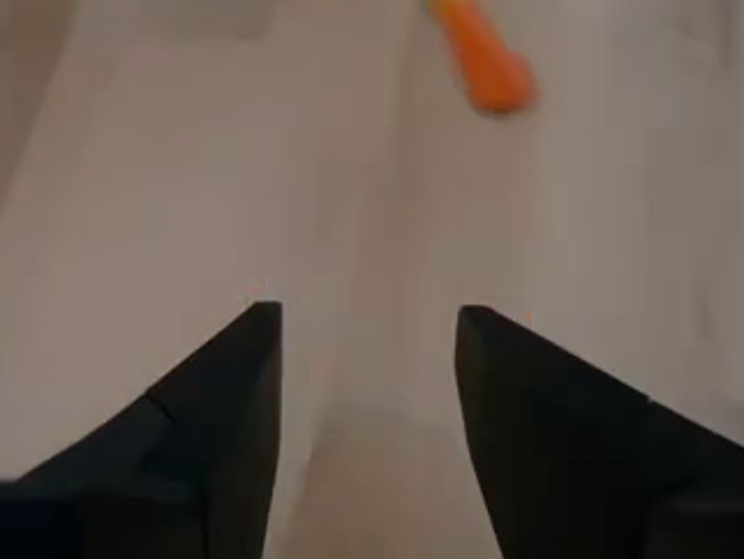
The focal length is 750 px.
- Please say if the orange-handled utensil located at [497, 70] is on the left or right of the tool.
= right
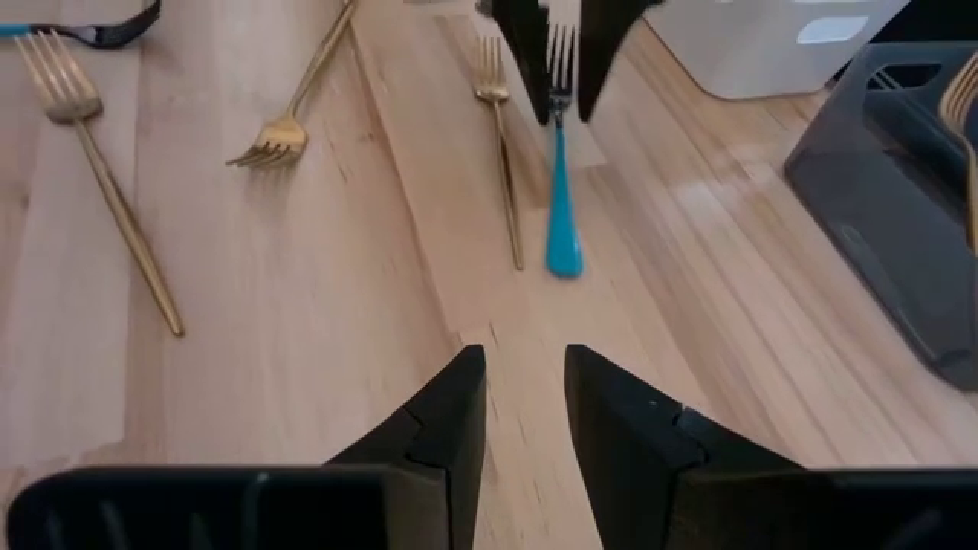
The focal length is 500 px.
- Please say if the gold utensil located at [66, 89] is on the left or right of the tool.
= left
